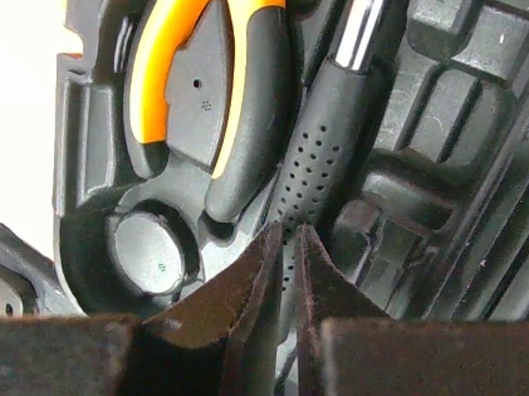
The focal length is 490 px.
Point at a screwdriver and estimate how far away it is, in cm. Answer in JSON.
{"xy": [332, 120], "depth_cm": 12.8}
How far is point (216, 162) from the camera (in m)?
0.158
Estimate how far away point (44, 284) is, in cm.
25.7
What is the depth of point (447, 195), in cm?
12.9
